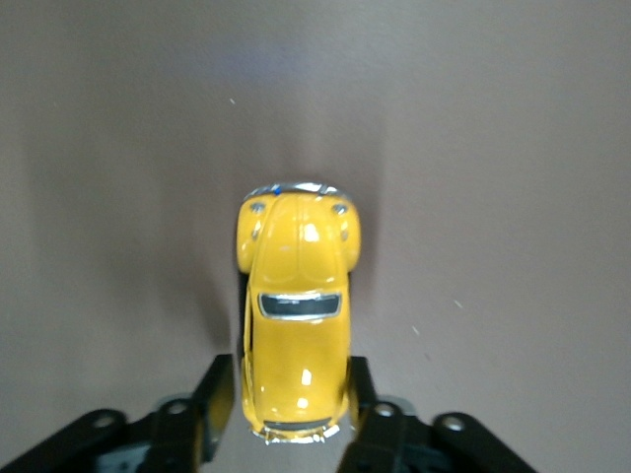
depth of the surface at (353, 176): 6.1 inches
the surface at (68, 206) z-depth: 5.7 inches
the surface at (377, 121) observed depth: 5.9 inches
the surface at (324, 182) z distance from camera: 6.0 inches
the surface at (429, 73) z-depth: 5.9 inches
